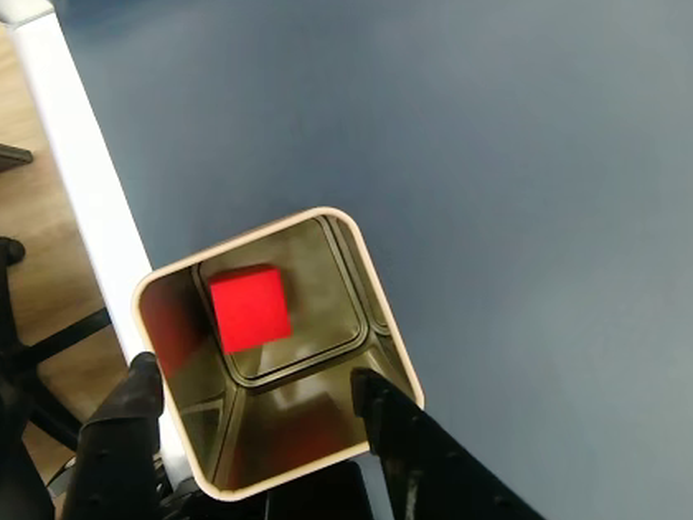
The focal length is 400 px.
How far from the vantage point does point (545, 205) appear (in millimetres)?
232

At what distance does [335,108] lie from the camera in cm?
19.5

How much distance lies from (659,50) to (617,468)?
0.230 meters

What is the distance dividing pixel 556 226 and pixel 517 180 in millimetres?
34

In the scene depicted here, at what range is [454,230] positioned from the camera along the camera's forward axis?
0.225 meters

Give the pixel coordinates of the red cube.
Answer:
(251, 309)

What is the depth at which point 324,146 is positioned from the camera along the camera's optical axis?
19.8 centimetres

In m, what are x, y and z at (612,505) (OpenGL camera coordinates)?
(0.152, -0.142, -0.283)

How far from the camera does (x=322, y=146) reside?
19.8cm

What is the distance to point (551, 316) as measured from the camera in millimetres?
246

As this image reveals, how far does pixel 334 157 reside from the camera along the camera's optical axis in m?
0.201

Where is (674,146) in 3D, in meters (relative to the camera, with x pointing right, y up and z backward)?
(0.166, 0.060, -0.236)

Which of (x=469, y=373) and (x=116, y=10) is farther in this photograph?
(x=469, y=373)

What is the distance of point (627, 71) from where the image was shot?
0.723ft

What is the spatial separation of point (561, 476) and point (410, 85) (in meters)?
0.236

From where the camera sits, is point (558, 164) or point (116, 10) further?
point (558, 164)
